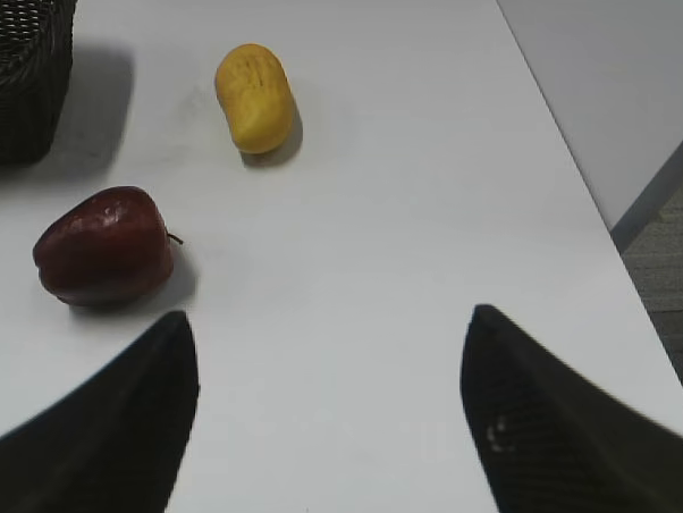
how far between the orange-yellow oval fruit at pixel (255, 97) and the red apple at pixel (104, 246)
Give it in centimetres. That's roughly 18.8 centimetres.
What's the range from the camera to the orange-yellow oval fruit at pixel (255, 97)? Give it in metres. Roughly 0.466 metres from the viewpoint.
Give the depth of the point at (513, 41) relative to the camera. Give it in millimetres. 610 millimetres or so.
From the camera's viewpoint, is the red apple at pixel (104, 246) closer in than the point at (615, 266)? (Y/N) Y
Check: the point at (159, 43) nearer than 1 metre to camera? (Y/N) Y
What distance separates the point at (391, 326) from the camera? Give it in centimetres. That's 38.9 centimetres.
